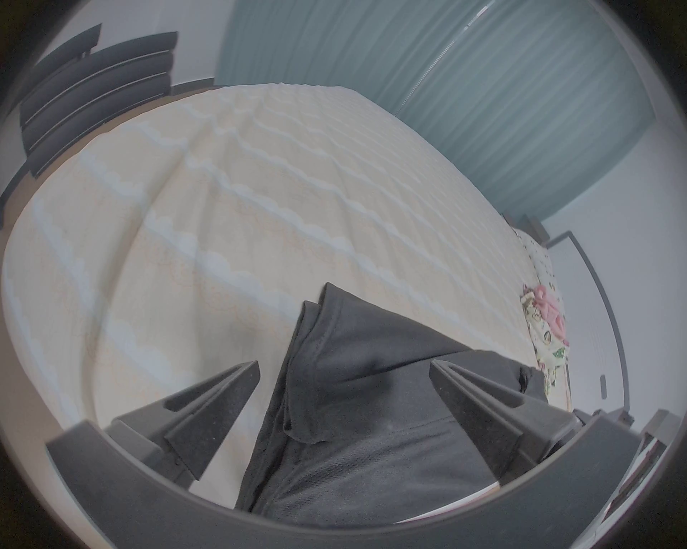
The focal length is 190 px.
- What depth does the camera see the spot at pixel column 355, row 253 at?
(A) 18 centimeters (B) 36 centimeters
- A
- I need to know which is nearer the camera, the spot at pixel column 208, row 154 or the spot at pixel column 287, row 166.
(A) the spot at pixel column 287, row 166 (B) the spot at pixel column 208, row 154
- B
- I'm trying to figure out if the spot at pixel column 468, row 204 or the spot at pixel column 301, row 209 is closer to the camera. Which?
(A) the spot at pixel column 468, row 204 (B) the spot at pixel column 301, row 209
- B
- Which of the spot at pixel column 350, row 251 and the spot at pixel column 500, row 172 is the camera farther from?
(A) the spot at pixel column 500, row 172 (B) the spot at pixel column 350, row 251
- A
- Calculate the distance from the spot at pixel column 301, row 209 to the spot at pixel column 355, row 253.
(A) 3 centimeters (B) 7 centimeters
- B
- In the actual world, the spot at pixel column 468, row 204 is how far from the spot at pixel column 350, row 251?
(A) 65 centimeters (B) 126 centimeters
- A
